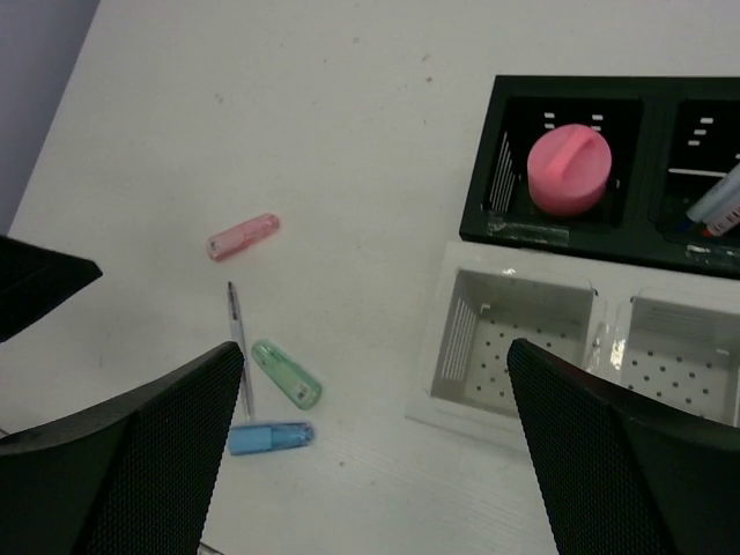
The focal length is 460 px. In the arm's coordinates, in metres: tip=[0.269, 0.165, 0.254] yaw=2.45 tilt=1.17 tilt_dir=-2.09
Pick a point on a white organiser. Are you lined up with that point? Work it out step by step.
White organiser: pixel (445, 335)
Spot straight below the gripper: (484, 377)
Offset right in the image ≈ -0.005 m
Offset up in the image ≈ 0.018 m
Image right, in the arm's axes = (cos(yaw), sin(yaw)) = (cos(2.45), sin(2.45)) = (-0.770, 0.638)
Image up, in the arm's axes = (-sin(yaw), cos(yaw)) = (-0.638, -0.770)
Move = offset right × image right + offset up × image up = -0.005 × (-0.770, 0.638) + 0.018 × (-0.638, -0.770) = (-0.008, -0.017) m
Target = tip + move = (0.269, 0.165) + (-0.008, -0.017) = (0.261, 0.148) m
Distance to move = √((-0.008)² + (-0.017)²) = 0.019 m
Lined up (within 0.02 m)? 0.019 < 0.02, so yes
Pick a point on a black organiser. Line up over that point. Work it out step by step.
Black organiser: pixel (480, 208)
Spot straight below the gripper: (484, 377)
Offset right in the image ≈ 0.020 m
Offset up in the image ≈ 0.090 m
Image right, in the arm's axes = (cos(yaw), sin(yaw)) = (cos(2.45), sin(2.45)) = (-0.770, 0.638)
Image up, in the arm's axes = (-sin(yaw), cos(yaw)) = (-0.638, -0.770)
Move = offset right × image right + offset up × image up = 0.020 × (-0.770, 0.638) + 0.090 × (-0.638, -0.770) = (-0.073, -0.057) m
Target = tip + move = (0.269, 0.165) + (-0.073, -0.057) = (0.196, 0.108) m
Distance to move = √((-0.073)² + (-0.057)²) = 0.093 m
Lined up before the move (within 0.02 m)? 0.093 ≥ 0.02, so no
